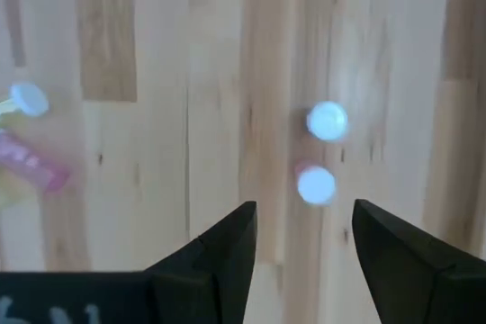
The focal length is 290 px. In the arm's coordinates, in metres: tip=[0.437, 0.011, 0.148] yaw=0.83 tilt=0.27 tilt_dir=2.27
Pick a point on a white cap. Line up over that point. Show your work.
White cap: at (327, 118)
Spot straight below the gripper: (284, 168)
Offset right in the image: about 0.024 m
Offset up in the image: about 0.041 m
Image right, in the arm's axes = (cos(yaw), sin(yaw)) = (cos(0.83), sin(0.83)) = (0.675, 0.738)
Image up, in the arm's axes = (-sin(yaw), cos(yaw)) = (-0.738, 0.675)
Move = offset right * image right + offset up * image up = 0.024 * (0.675, 0.738) + 0.041 * (-0.738, 0.675) = (-0.014, 0.045) m
Target = tip + move = (0.437, 0.011) + (-0.014, 0.045) = (0.423, 0.056) m
Distance to move = sqrt((-0.014)^2 + 0.045^2) = 0.047 m
Lined up before moving (within 0.02 m)? 0.047 >= 0.02, so no
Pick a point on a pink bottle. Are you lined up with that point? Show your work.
Pink bottle: at (9, 154)
Spot straight below the gripper: (284, 168)
Offset right in the image: about -0.239 m
Offset up in the image: about 0.012 m
Image right, in the arm's axes = (cos(yaw), sin(yaw)) = (cos(0.83), sin(0.83)) = (0.675, 0.738)
Image up, in the arm's axes = (-sin(yaw), cos(yaw)) = (-0.738, 0.675)
Move = offset right * image right + offset up * image up = -0.239 * (0.675, 0.738) + 0.012 * (-0.738, 0.675) = (-0.170, -0.168) m
Target = tip + move = (0.437, 0.011) + (-0.170, -0.168) = (0.267, -0.157) m
Distance to move = sqrt((-0.170)^2 + (-0.168)^2) = 0.239 m
Lined up (within 0.02 m)? 0.239 >= 0.02, so no
